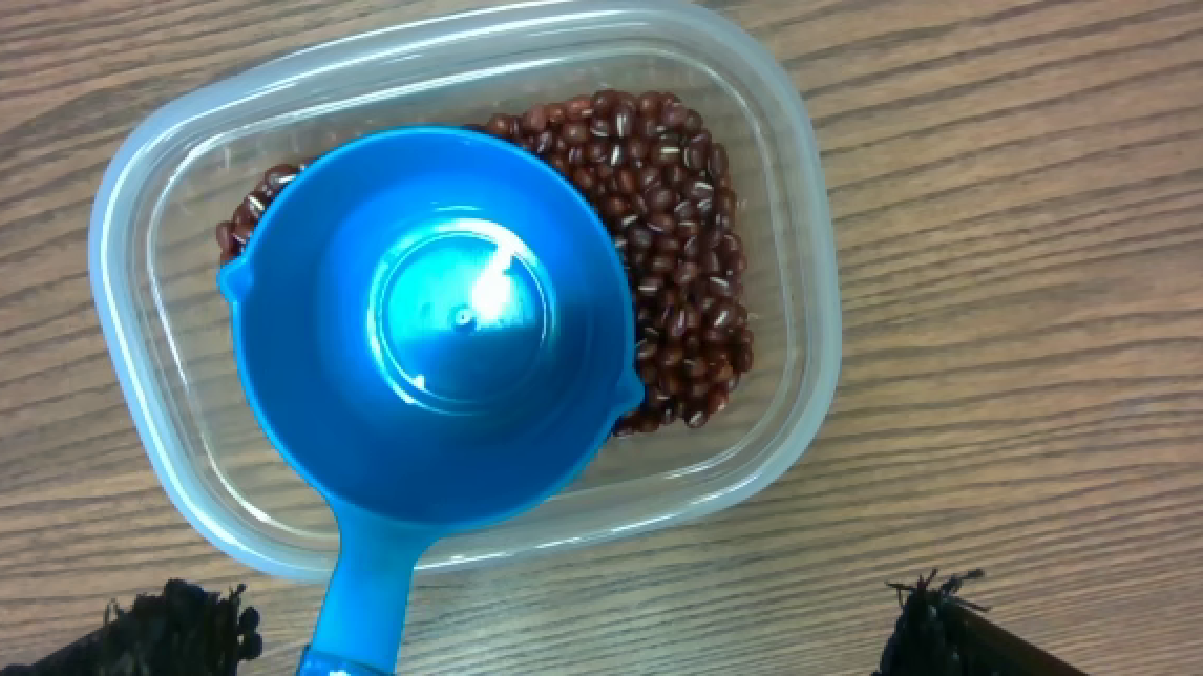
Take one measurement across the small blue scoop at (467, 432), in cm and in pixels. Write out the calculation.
Physical size: about 7.4 cm
Edge pixels: (280, 452), (619, 417)
Size in the image = sqrt((619 - 280)^2 + (452 - 417)^2) = 341 px
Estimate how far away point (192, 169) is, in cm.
14.6
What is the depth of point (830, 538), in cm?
24.0
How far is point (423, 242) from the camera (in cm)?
17.8
